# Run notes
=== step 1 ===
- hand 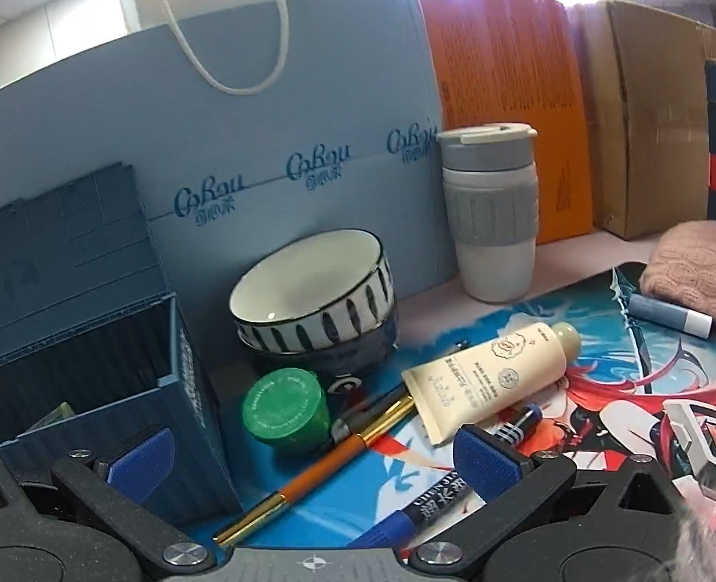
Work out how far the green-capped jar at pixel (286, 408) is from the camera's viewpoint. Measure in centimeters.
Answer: around 22.7 cm
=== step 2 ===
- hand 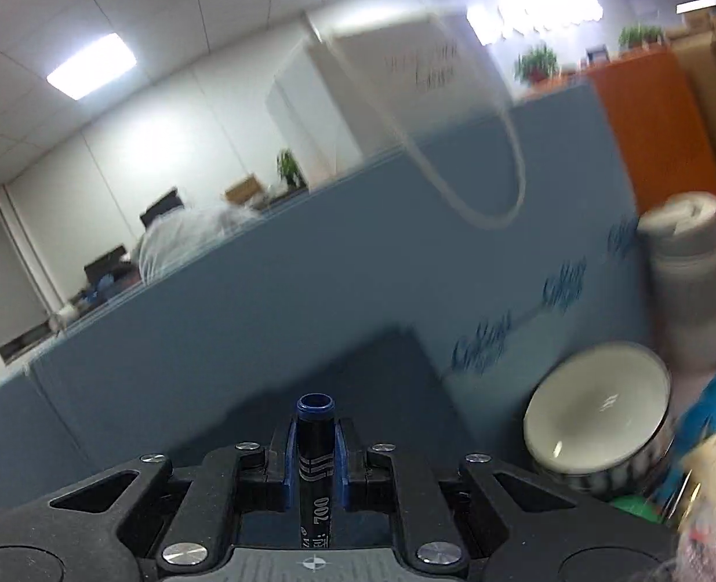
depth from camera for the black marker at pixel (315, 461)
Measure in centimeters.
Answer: around 10.4 cm
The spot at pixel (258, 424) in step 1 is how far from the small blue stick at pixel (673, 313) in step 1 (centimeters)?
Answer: around 31.5 cm
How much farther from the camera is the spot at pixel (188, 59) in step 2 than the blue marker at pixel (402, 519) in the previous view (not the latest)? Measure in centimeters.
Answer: 304.2 cm
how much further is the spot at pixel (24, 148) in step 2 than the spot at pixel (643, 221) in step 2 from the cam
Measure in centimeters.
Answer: around 242.0 cm
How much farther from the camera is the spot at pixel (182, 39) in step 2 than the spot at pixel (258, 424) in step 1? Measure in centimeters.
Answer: 257.7 cm
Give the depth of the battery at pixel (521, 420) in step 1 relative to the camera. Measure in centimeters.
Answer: around 22.0 cm
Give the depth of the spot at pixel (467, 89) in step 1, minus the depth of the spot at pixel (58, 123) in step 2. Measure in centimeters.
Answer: -241.4 cm
